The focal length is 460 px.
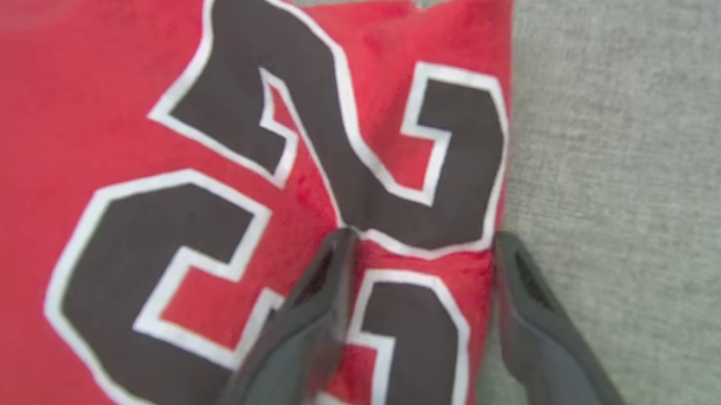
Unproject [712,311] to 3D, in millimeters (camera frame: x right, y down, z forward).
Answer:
(69, 21, 80)

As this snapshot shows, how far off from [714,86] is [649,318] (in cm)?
5.5

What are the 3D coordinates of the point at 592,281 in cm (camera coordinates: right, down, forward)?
(4.8, 1.6, 8.9)

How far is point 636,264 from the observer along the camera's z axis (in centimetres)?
8.7

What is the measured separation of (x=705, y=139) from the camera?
90mm

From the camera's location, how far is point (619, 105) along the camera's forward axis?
0.10 m

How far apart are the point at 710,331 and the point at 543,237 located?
3.7 centimetres

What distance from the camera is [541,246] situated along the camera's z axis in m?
0.09

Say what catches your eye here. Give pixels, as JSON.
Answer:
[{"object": "half-cropped garment", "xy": [3, 103]}]

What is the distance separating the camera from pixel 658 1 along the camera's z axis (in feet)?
0.34

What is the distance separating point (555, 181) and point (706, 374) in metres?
0.05

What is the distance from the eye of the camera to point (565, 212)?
3.72 inches

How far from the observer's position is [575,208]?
9.4 cm

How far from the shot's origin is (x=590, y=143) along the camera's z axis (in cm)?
9.8

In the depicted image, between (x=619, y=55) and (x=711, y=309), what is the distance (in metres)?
0.06
